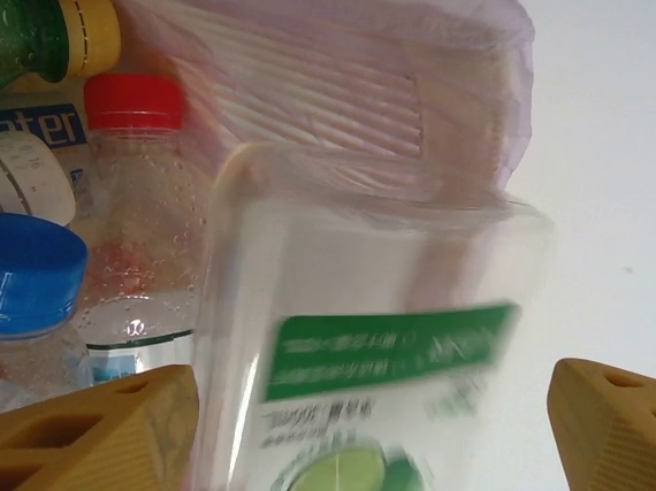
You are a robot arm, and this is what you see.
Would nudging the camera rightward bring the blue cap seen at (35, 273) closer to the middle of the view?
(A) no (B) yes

A

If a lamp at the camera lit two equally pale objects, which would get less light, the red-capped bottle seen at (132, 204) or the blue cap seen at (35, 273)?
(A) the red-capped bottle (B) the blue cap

A

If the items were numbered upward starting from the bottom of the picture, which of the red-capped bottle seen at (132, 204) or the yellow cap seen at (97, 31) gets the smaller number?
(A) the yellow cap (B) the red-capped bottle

B

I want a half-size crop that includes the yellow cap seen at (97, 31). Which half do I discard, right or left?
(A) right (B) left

A

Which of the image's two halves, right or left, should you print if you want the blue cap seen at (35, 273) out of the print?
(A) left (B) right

B

